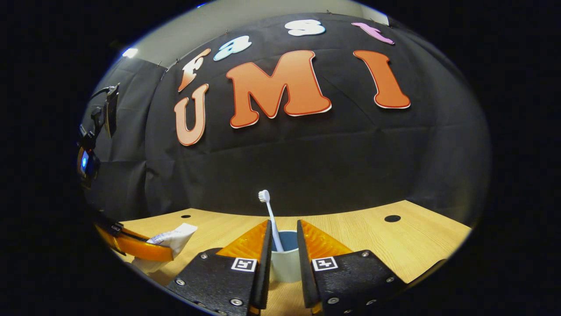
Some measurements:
Question: Camera-wise, the surface at (x=280, y=157) or the surface at (x=201, y=188), which is closer? Tell me briefly.
Answer: The surface at (x=280, y=157), it seems.

Question: Camera-wise, the surface at (x=191, y=114) or the surface at (x=294, y=77), which is closer? Tell me briefly.
Answer: The surface at (x=294, y=77), it seems.

Question: Camera-wise, the surface at (x=257, y=91) or the surface at (x=218, y=152), which is closer? Tell me briefly.
Answer: The surface at (x=257, y=91), it seems.

Question: What's the distance from my viewpoint to the surface at (x=210, y=218)? Round it. Tell me briefly.
Answer: That's 18 inches.

Question: What is the direct line distance between the surface at (x=294, y=77) and the surface at (x=210, y=218)? Round it. Tell me briefly.
Answer: Around 26 inches, point to point.

